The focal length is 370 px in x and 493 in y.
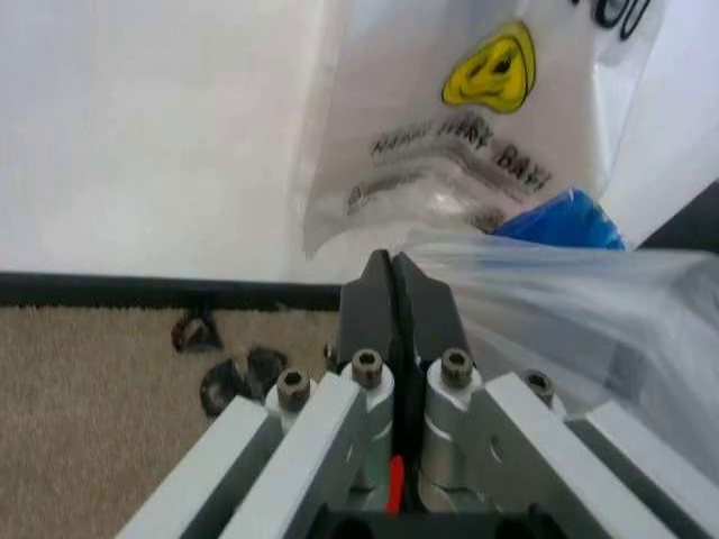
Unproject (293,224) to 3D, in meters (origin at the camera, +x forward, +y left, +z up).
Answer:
(0.448, 0.078, 0.043)

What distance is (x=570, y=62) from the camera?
1.012 ft

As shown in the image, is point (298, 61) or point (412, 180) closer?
point (298, 61)

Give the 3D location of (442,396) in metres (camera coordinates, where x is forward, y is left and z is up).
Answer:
(0.087, -0.020, -0.023)

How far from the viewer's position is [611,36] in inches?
11.46

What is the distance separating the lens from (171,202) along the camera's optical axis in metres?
0.390

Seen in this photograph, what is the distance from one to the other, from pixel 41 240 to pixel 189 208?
0.161 m

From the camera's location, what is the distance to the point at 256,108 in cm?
33.5

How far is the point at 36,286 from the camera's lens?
43.6 centimetres

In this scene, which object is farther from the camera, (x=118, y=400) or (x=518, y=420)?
(x=118, y=400)

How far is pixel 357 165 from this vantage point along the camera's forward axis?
34.4 cm

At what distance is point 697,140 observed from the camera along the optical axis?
0.488 meters

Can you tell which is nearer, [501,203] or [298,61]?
[298,61]

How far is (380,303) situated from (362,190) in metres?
0.283

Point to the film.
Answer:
(584,303)

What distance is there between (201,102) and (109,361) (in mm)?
298

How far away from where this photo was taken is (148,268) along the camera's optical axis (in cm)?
45.5

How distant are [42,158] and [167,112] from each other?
4.80 inches
